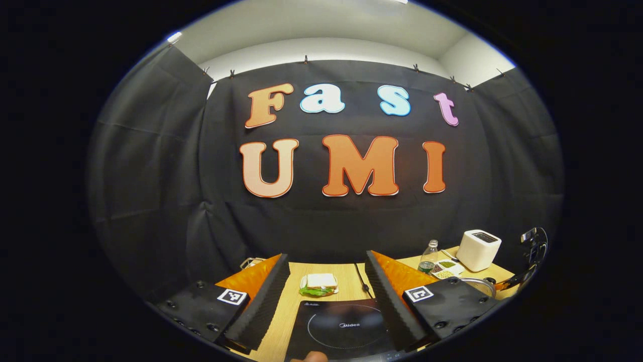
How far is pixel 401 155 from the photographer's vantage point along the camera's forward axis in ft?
2.125

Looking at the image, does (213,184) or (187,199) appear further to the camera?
(213,184)

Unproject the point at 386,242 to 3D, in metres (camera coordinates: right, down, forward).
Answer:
(0.310, 0.323, 0.666)

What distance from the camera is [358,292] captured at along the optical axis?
0.417 meters

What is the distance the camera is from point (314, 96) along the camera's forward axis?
0.711 metres

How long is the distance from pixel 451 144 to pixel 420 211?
0.435 metres

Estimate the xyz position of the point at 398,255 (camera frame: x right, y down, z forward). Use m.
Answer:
(0.384, 0.411, 0.651)

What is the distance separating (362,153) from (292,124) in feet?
1.196

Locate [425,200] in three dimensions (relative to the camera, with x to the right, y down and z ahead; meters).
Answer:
(0.492, 0.098, 0.635)

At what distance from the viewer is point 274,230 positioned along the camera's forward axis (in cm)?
71.7

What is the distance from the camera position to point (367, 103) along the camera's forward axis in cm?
67.3

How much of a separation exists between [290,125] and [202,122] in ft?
1.763

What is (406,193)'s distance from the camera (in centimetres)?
65.1

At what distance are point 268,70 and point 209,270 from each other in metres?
1.348

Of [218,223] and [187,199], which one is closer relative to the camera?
[187,199]

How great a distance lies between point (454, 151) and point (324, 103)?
72.6 centimetres

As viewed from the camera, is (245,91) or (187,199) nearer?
(187,199)

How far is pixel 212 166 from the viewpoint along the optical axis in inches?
27.57

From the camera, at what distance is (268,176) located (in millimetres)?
721

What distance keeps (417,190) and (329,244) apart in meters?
0.497

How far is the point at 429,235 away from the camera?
2.033ft
